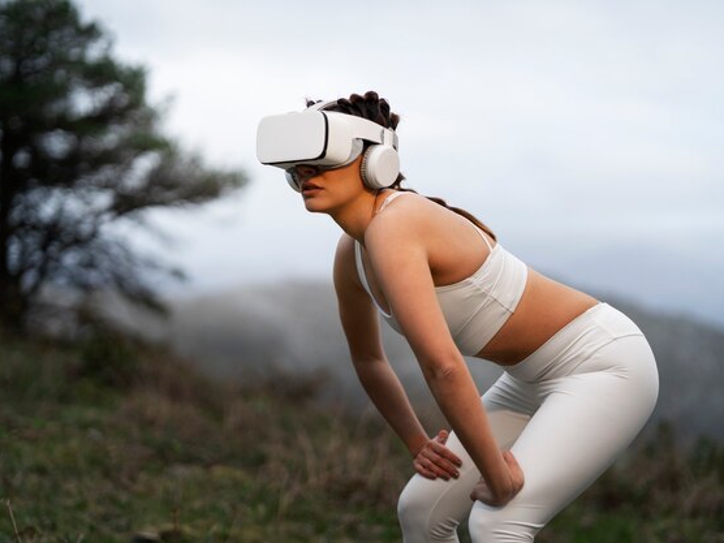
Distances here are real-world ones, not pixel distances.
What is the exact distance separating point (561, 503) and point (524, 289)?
571 millimetres

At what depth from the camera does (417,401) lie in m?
9.02

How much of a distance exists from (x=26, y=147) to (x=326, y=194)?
10.9m

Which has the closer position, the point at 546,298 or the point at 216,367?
the point at 546,298

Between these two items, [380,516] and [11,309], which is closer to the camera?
[380,516]

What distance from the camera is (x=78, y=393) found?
830 cm

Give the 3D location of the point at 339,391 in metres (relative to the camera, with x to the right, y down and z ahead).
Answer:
(-0.25, 1.30, 10.22)

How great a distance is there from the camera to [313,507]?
17.3ft

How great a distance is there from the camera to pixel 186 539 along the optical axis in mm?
4122

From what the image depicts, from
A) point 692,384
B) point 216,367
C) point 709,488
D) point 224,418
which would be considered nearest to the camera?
point 709,488

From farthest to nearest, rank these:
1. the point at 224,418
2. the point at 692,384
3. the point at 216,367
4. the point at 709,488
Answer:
the point at 692,384 > the point at 216,367 > the point at 224,418 > the point at 709,488

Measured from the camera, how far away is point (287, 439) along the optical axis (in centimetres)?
722

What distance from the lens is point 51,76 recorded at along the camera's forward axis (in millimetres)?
12054

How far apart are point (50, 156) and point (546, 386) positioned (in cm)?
1103

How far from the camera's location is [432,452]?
8.66 ft

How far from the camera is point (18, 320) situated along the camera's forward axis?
1187 centimetres

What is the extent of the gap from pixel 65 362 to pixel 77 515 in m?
5.21

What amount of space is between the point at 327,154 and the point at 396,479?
368cm

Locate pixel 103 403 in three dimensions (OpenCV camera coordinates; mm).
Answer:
(-2249, 1144, 8170)

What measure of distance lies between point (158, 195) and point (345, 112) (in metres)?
10.8

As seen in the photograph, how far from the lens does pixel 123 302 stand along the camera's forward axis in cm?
1297

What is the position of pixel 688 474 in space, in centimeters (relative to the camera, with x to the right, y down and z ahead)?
(229, 143, 662)

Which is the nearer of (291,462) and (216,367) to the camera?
(291,462)
